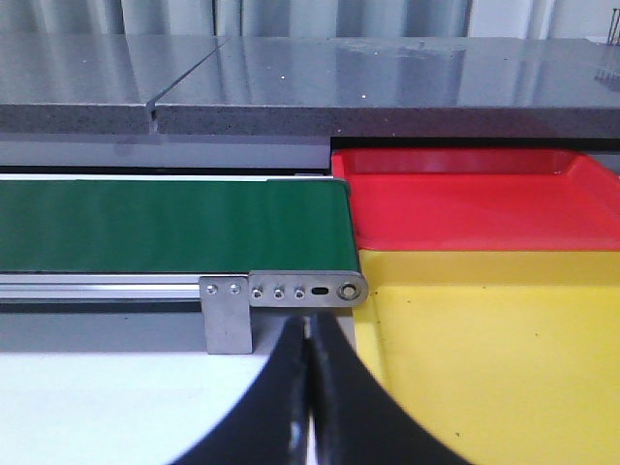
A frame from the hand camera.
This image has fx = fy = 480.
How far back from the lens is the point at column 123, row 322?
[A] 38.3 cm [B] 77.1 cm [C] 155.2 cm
A
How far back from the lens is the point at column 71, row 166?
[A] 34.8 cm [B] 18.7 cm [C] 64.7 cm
C
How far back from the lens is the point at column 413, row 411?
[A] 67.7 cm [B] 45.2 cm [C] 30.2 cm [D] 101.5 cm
C
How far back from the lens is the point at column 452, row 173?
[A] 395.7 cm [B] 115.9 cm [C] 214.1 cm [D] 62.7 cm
D
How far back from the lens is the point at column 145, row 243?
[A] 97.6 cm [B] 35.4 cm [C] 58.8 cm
B
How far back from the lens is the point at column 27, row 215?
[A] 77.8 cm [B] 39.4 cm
B
